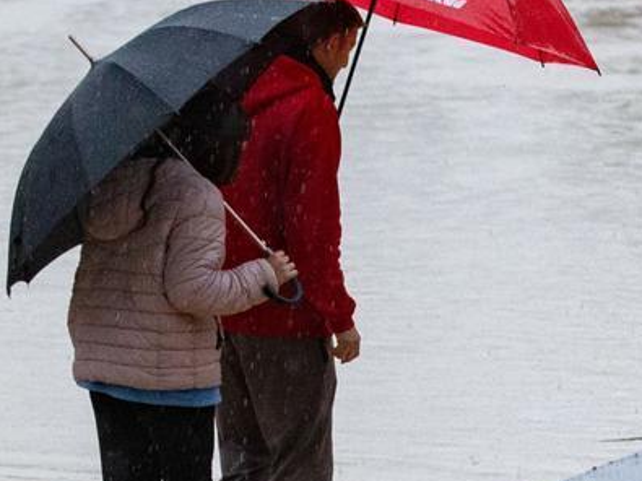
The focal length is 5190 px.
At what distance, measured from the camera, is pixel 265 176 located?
11907 millimetres

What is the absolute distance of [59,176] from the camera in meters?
11.0

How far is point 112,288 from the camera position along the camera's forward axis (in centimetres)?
1131

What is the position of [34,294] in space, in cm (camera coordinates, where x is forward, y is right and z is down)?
(2151, -119, 23)

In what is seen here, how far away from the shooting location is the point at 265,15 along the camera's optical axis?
37.4 ft

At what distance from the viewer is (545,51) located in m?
12.3

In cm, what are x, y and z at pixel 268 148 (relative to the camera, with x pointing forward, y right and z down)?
(1187, -12, -21)

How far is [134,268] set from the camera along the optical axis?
36.9 feet

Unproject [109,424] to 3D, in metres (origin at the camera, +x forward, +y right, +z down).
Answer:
(11.47, -0.47, 0.41)

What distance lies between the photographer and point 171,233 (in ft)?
36.7

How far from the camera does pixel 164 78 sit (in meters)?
11.0

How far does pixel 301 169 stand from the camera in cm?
1180
